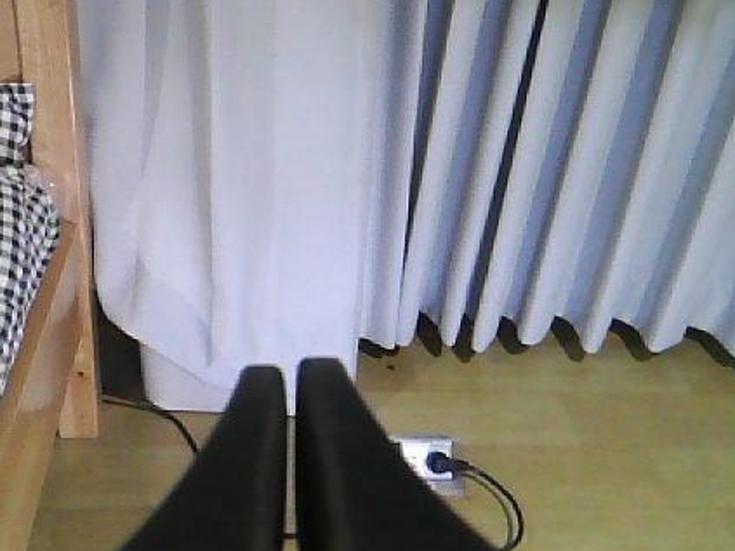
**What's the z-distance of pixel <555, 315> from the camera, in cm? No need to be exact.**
163 cm.

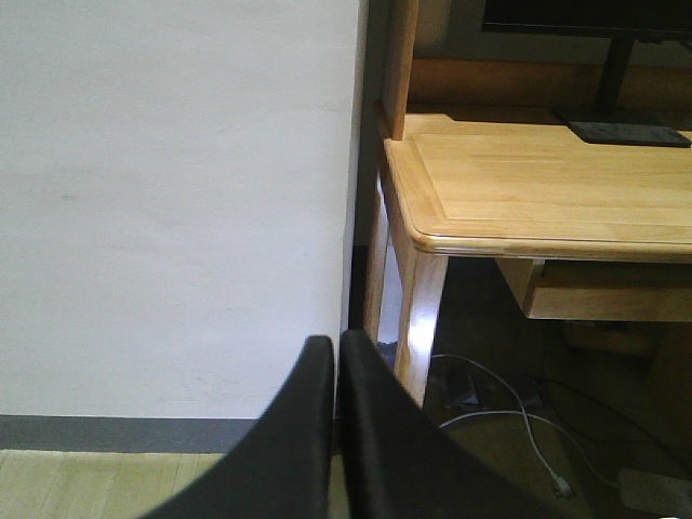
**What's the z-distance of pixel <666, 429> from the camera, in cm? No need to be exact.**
129 cm.

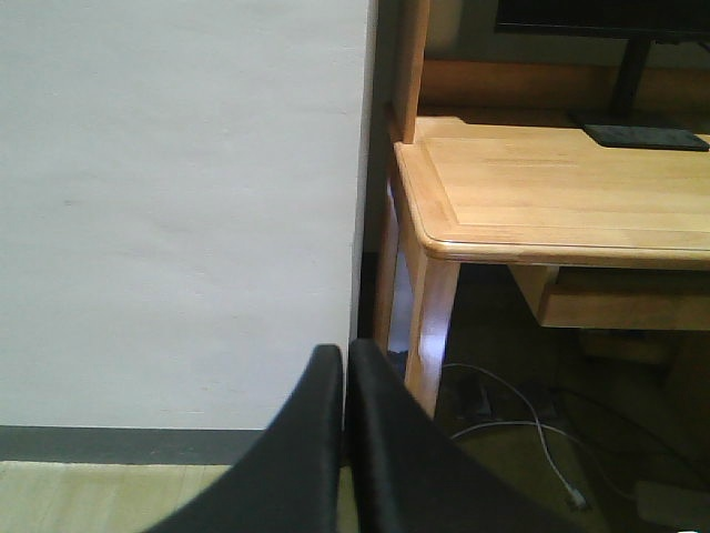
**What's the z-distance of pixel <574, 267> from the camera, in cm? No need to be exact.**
63 cm.

